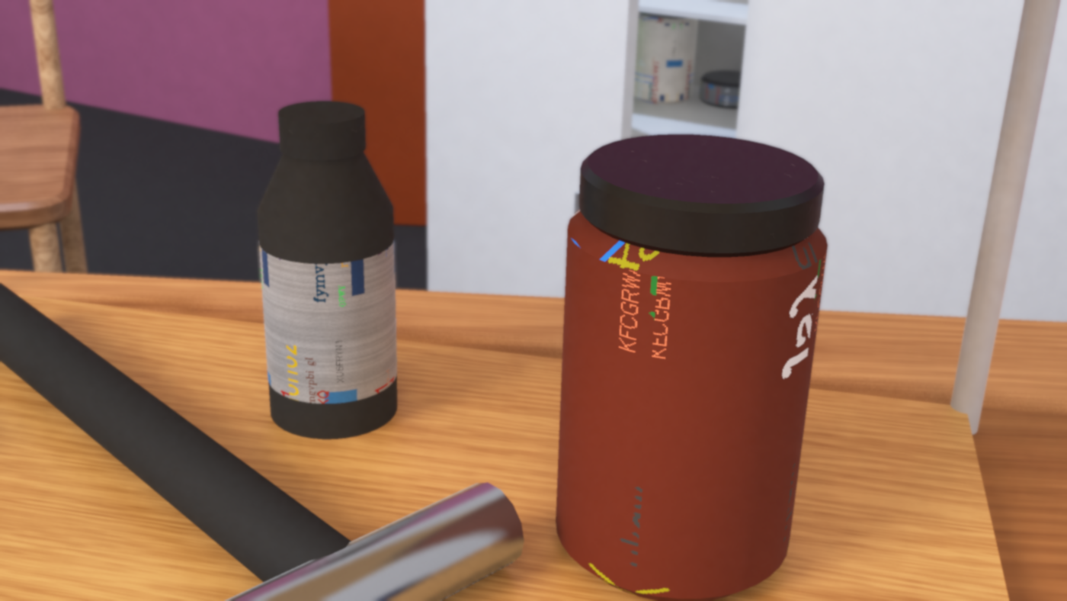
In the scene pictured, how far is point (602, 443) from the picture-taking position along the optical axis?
0.357 meters

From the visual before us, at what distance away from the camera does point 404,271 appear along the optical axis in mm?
2377

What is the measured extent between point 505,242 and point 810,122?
0.405 meters

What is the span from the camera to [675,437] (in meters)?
0.345

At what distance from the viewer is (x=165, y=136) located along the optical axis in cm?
314.8

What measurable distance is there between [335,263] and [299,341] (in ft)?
0.110

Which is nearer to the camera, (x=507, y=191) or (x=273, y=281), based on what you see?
(x=273, y=281)

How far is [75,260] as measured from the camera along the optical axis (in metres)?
1.743

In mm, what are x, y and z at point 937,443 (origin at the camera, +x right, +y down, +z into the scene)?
(152, 54, 467)

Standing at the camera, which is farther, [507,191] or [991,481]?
[507,191]

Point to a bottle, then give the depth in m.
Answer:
[328, 278], 0.432 m

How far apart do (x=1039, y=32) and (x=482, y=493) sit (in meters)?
0.248

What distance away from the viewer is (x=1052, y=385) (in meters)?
0.536

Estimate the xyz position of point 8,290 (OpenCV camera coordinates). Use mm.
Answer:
(-217, -4, 514)

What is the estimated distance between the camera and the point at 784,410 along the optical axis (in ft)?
1.156

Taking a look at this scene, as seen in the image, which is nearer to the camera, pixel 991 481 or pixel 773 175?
pixel 773 175

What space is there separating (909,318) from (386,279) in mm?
278

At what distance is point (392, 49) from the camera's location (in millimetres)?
2455
